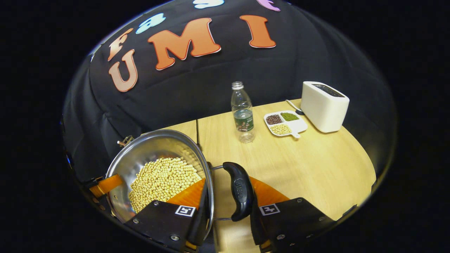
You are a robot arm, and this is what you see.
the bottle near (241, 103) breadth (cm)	5.6
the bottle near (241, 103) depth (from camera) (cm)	30.0
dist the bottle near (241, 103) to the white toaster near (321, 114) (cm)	29.5
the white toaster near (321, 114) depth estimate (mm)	288
